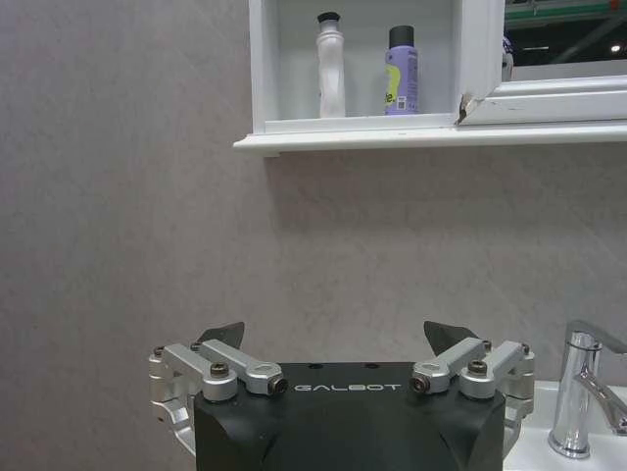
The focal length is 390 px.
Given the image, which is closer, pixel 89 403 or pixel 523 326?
pixel 523 326

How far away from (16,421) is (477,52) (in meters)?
1.074

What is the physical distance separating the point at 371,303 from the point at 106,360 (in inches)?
20.74

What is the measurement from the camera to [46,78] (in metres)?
0.677

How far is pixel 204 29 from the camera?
618 millimetres

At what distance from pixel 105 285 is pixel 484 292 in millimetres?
670

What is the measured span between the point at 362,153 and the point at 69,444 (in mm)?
827

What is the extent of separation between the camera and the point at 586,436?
52.7cm

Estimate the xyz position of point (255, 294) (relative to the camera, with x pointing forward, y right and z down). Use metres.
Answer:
(0.668, -0.105, 0.094)

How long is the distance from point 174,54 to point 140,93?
90mm

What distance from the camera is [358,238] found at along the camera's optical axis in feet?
2.041

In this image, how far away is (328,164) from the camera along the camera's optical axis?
0.613 metres

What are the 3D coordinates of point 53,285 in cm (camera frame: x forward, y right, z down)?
(73.4, -50.7, 8.5)

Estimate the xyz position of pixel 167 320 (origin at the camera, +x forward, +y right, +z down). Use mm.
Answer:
(705, -274, 146)

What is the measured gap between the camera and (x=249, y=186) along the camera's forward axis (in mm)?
642

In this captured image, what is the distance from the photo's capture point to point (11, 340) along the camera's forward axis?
768 millimetres

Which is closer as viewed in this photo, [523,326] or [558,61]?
[558,61]

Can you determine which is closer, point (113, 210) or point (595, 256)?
point (595, 256)

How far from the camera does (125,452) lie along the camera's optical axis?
30.10 inches

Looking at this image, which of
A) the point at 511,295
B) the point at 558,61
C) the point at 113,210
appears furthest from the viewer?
the point at 113,210

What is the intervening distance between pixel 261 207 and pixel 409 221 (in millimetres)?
243

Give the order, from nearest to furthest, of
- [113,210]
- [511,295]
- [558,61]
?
[558,61] < [511,295] < [113,210]

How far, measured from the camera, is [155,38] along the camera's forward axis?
63.4 centimetres
